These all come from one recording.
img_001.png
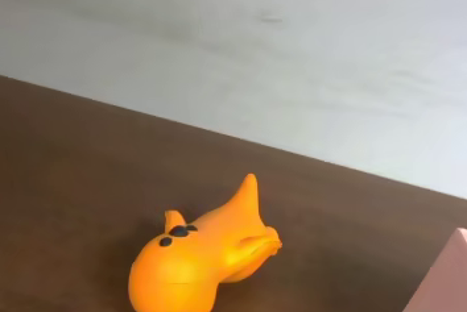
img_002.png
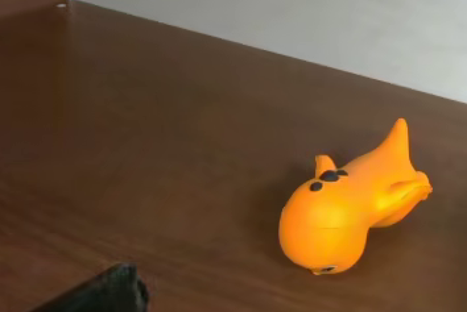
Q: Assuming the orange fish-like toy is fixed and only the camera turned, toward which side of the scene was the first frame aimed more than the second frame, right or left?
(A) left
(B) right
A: B
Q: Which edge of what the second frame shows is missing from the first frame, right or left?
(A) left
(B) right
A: A
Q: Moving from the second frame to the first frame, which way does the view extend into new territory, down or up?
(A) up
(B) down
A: A
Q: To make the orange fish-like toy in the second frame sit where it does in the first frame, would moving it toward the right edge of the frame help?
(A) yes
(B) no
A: B
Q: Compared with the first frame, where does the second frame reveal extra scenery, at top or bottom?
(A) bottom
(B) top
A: A
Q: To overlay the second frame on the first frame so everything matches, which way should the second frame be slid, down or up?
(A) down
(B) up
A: A
